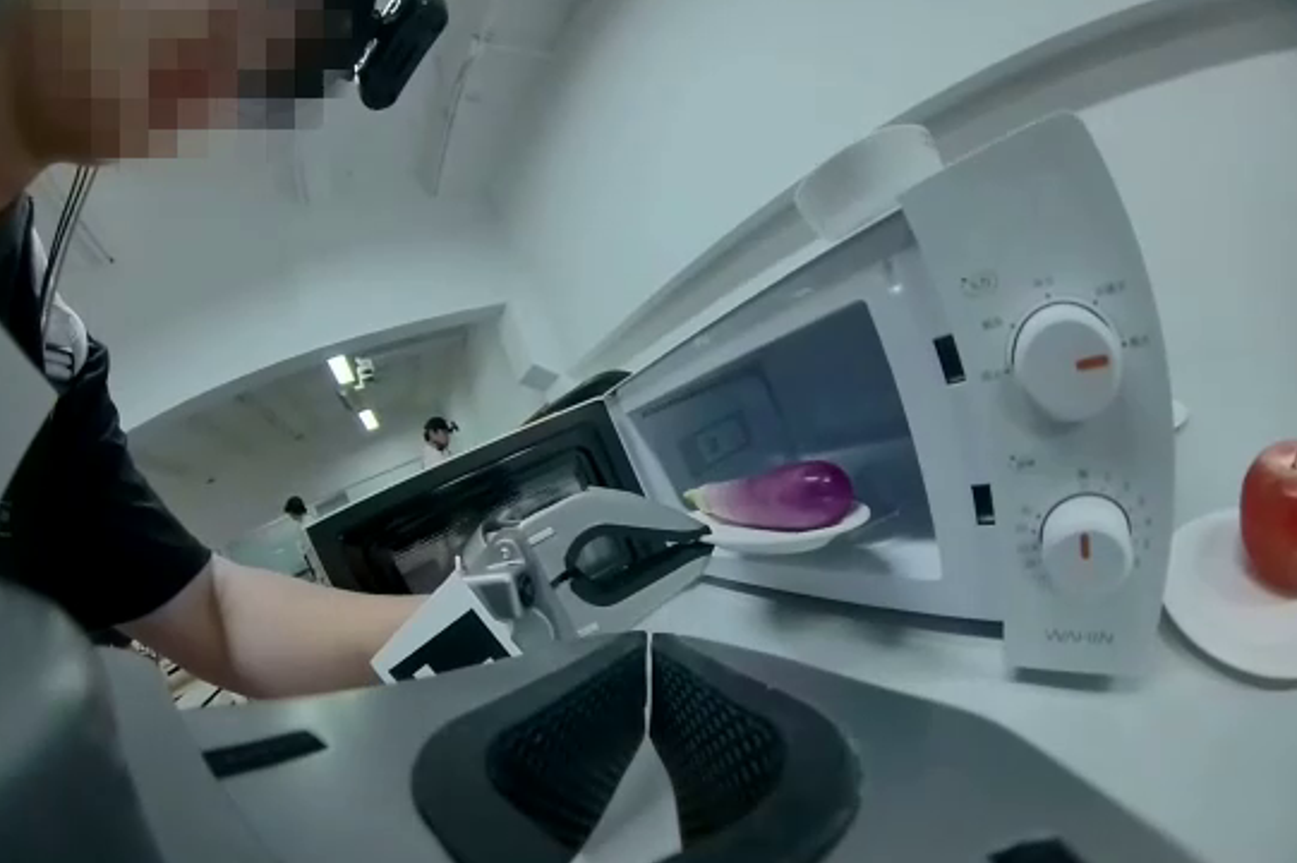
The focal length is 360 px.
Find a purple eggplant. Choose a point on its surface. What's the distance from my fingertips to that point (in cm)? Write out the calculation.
Where the fingertips would meet: pixel (634, 634), depth ~ 10.7 cm
Purple eggplant: pixel (797, 497), depth ~ 20.7 cm
Ahead = object depth - fingertip depth = 20.7 - 10.7 = 10.0 cm
Right of the fingertips ~ 9.0 cm
Down from the fingertips ~ -3.3 cm
Total distance = sqrt(ahead**2 + right**2 + down**2) = sqrt(10.0**2 + 9.0**2 + (-3.3)**2) = 13.9 cm
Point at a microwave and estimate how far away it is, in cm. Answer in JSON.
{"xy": [974, 355], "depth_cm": 11.6}
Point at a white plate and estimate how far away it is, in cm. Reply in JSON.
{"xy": [739, 540], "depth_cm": 22.1}
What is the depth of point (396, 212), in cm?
192.3
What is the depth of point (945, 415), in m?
0.157
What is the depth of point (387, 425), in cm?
491.4
